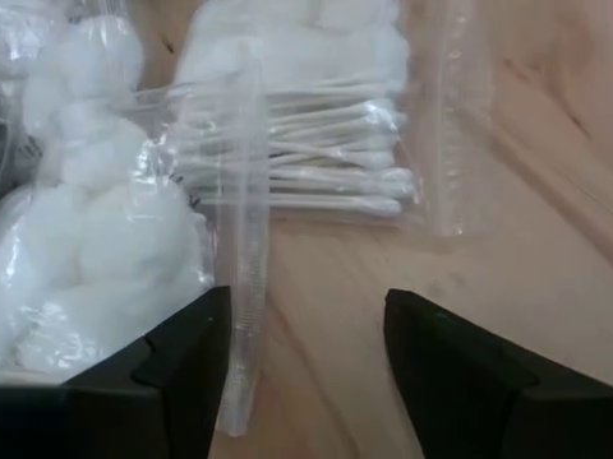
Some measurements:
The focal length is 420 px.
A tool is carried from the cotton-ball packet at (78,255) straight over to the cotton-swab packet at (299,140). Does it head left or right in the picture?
right
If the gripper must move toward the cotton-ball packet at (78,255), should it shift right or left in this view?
left
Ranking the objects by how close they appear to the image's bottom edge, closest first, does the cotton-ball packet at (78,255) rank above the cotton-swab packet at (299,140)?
yes
